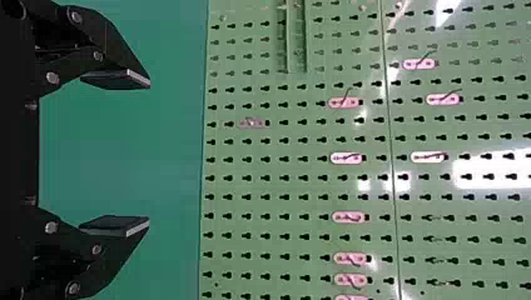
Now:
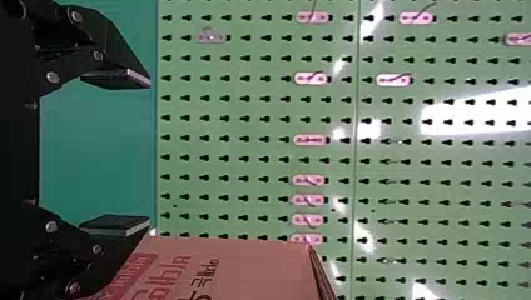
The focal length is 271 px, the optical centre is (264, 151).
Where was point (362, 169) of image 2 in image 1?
[404, 245]
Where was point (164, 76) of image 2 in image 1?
[209, 159]
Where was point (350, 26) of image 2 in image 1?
[379, 109]
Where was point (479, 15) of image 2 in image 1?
[505, 94]
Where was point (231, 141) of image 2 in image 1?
[271, 219]
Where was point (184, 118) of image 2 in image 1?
[227, 196]
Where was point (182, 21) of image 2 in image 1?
[225, 110]
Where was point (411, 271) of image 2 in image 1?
out of view
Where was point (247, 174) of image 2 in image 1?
[287, 251]
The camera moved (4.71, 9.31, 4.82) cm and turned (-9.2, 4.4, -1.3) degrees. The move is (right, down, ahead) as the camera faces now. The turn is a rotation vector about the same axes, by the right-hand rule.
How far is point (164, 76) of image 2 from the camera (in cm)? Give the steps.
Same point in image 1: (209, 159)
Lens distortion: small
Without the rotation = (209, 159) rotated by (9.2, -4.4, 1.3) degrees = (187, 113)
Parallax in y = 113 − 76 = 37 px
Pixels from centre = 113 − 151 = -38 px
Depth = (focal length × move down − pixels from centre × move ahead) / parallax = (271 × 9.31 − (-38) × 4.82) / 37 = (2523.01 − (-183.16)) / 37 = 2706.17 / 37 = 73.1 cm
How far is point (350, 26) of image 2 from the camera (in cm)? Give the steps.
Same point in image 1: (379, 109)
Lens distortion: small
Without the rotation = (379, 109) rotated by (9.2, -4.4, 1.3) degrees = (360, 67)
Parallax in y = 67 − 26 = 41 px
Pixels from centre = 67 − 151 = -84 px
Depth = (focal length × move down − pixels from centre × move ahead) / parallax = (271 × 9.31 − (-84) × 4.82) / 41 = (2523.01 − (-404.88)) / 41 = 2927.89 / 41 = 71.4 cm
